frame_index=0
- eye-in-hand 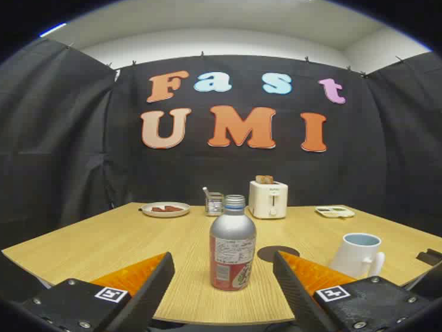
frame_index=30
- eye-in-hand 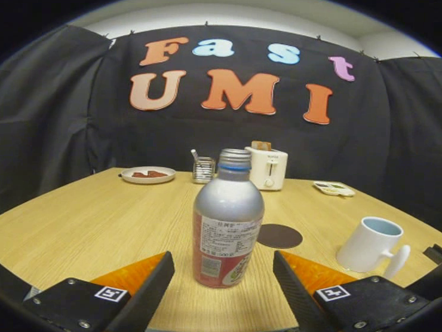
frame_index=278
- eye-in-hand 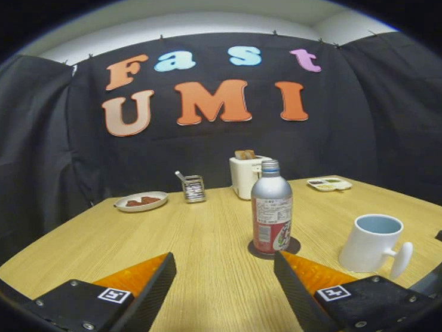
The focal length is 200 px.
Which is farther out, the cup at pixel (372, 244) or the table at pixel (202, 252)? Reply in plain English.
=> That's the table.
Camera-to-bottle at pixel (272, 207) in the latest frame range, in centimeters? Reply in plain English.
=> Its depth is about 26.6 cm.
